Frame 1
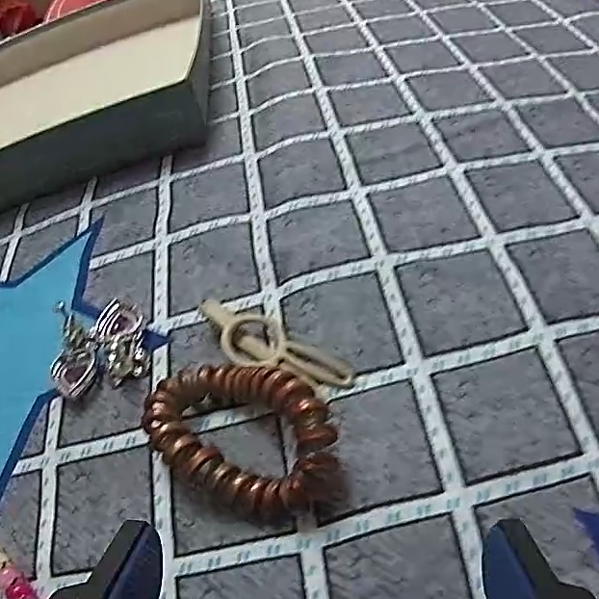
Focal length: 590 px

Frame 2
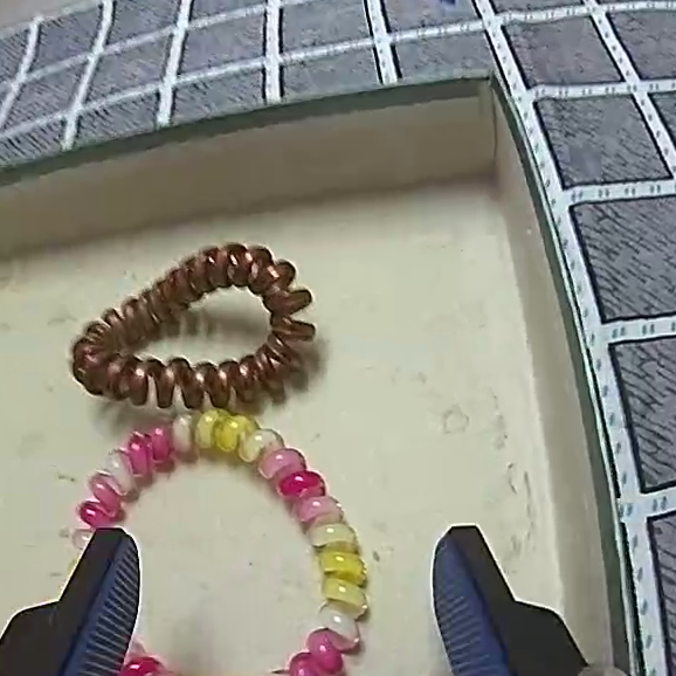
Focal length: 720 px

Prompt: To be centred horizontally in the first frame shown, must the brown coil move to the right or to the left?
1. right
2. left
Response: 1.

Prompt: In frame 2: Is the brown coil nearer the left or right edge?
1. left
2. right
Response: 1.

